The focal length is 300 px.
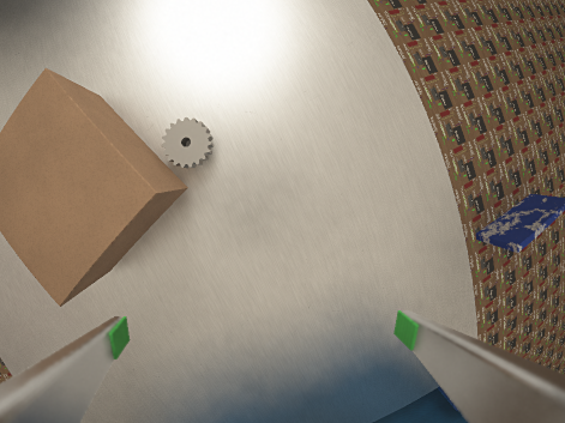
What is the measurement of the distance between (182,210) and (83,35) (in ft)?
0.710

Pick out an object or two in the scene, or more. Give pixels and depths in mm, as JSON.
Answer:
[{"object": "box", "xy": [72, 186], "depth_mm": 153}, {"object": "gear", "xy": [180, 139], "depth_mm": 227}]

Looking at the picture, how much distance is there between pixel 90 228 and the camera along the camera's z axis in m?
0.158

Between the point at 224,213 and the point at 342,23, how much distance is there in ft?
0.714

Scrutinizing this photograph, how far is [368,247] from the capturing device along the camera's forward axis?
0.276 m

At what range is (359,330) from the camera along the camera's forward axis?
0.286m

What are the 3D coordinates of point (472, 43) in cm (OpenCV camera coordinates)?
(103.0, -87.4, 119.3)

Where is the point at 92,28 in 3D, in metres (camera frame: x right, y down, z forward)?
(-0.185, -0.192, 0.220)

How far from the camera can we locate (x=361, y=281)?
280 millimetres

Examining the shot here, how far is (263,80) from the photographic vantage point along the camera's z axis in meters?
0.248

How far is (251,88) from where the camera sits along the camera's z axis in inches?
9.75

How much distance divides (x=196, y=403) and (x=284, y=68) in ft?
1.178

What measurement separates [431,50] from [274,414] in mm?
1516

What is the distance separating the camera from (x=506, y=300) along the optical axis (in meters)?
1.386

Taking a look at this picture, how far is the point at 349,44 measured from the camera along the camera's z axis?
253 millimetres
